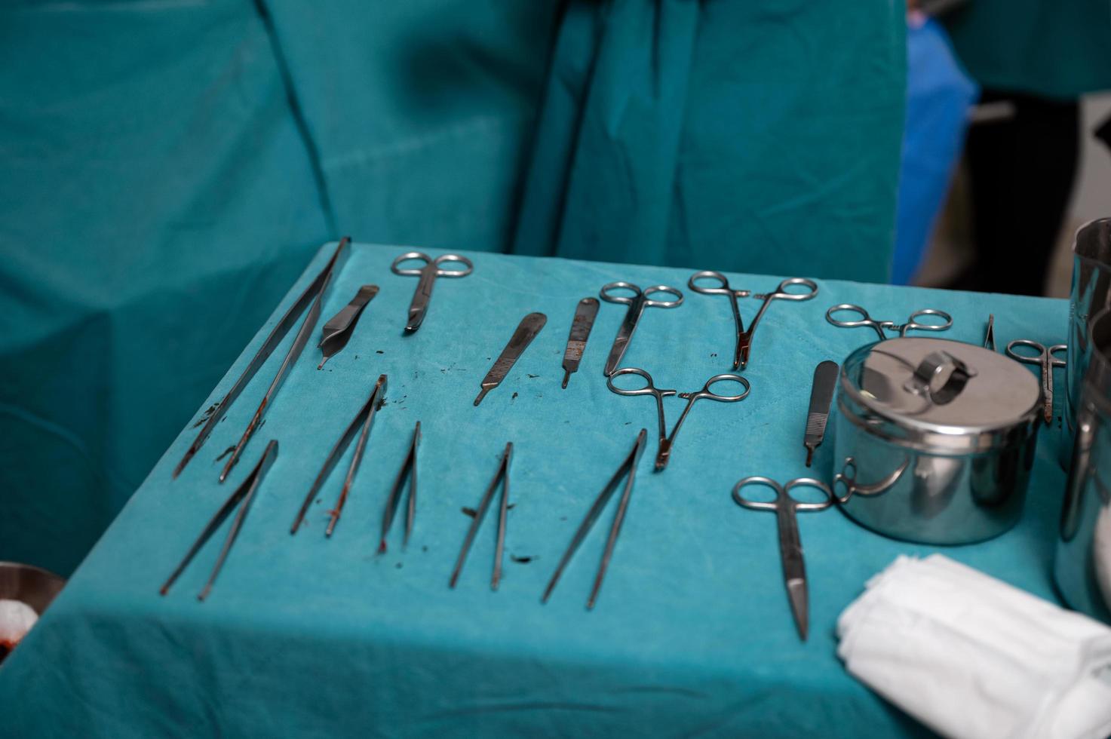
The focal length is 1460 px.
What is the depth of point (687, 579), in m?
0.935
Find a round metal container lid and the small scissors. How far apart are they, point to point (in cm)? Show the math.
Round metal container lid: at (941, 387), depth ≈ 92.9 cm
Small scissors: at (789, 535), depth ≈ 95.6 cm
Difference across the image ≈ 13.4 cm
Depth difference = 95.6 − 92.9 = 2.7 cm
Distance = √(difference across the image² + depth difference²) = √(13.4² + 2.7²) = 13.7 cm
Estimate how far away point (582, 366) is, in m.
1.161
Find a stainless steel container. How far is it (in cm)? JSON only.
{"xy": [934, 440], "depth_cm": 90.2}
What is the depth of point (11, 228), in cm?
140.8
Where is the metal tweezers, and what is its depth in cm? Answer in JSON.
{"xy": [265, 352], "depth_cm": 116.5}
